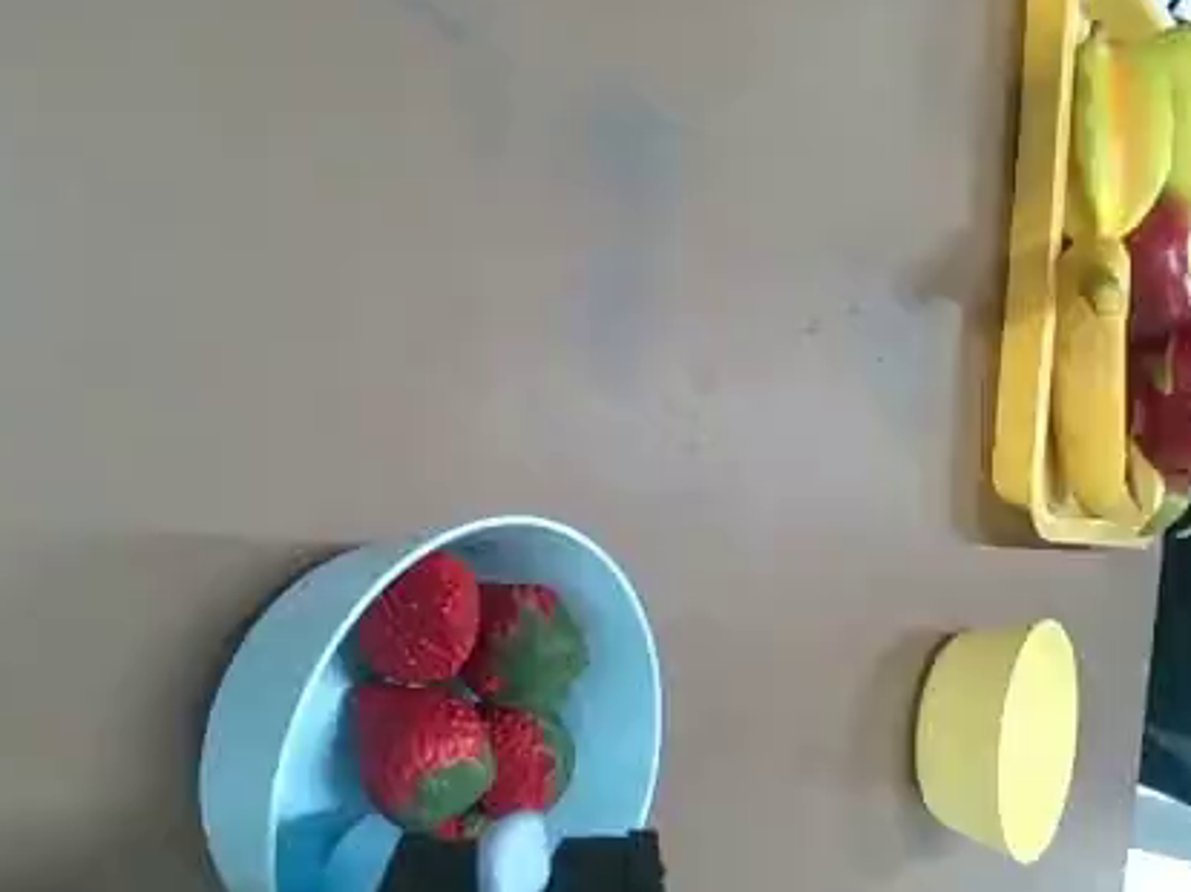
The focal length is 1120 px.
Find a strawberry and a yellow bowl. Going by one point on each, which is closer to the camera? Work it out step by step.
Strawberry: at (421, 628), depth ≈ 24.8 cm
Yellow bowl: at (1002, 692), depth ≈ 50.3 cm
Compare the depths: 24.8 < 50.3
Answer: strawberry
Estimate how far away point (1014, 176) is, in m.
0.587
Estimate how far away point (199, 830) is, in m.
0.245
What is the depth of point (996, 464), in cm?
58.6
